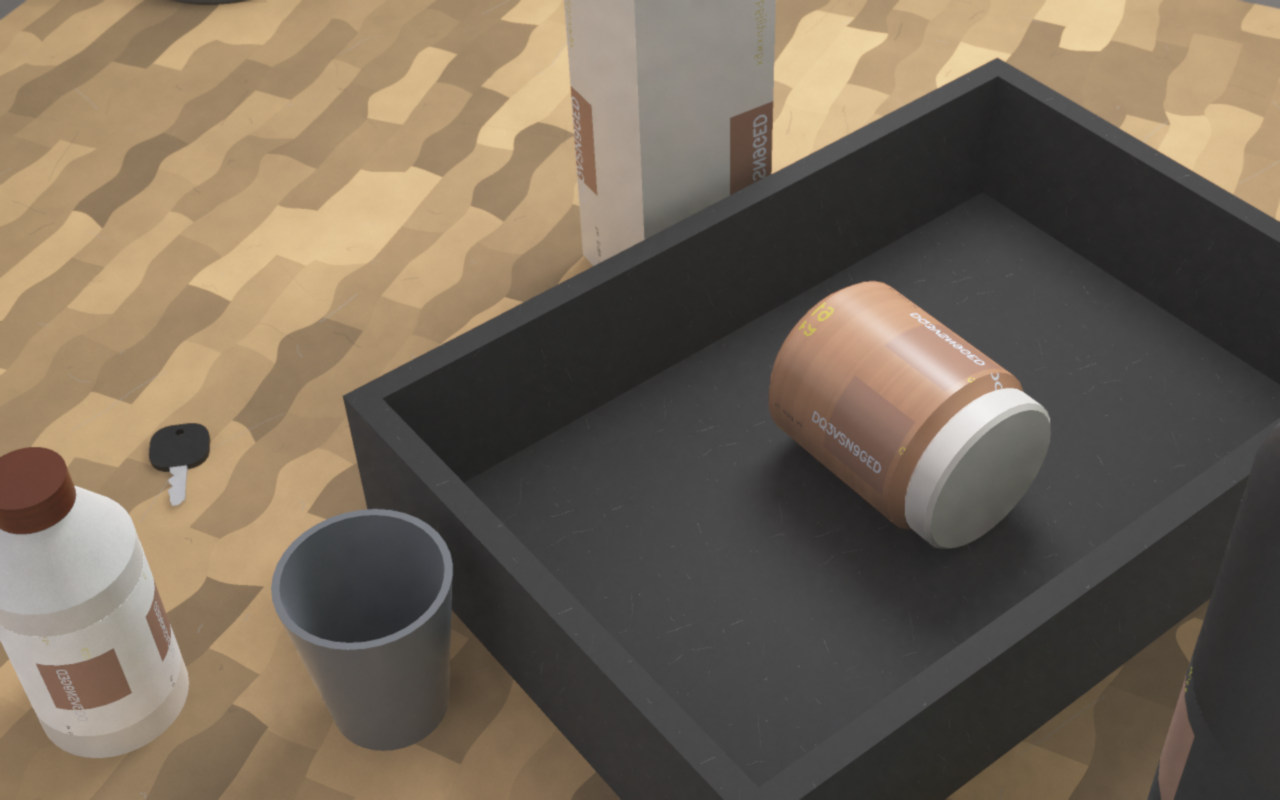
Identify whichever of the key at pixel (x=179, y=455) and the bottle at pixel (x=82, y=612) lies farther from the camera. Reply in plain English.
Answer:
The key is the more distant one.
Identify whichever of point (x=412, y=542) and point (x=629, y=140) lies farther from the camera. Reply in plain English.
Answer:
Point (x=629, y=140) is the more distant one.
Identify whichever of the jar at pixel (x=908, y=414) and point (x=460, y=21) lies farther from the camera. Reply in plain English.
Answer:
Point (x=460, y=21) is the more distant one.
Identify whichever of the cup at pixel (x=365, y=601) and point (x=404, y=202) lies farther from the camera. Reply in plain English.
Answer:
Point (x=404, y=202) is the more distant one.
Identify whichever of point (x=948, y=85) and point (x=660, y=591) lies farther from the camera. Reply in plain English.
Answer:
Point (x=948, y=85) is the more distant one.
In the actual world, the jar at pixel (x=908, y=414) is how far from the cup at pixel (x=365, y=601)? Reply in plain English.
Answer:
Straight line: 22.8 cm.
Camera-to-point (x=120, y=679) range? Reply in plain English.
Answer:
64.4 cm from the camera.
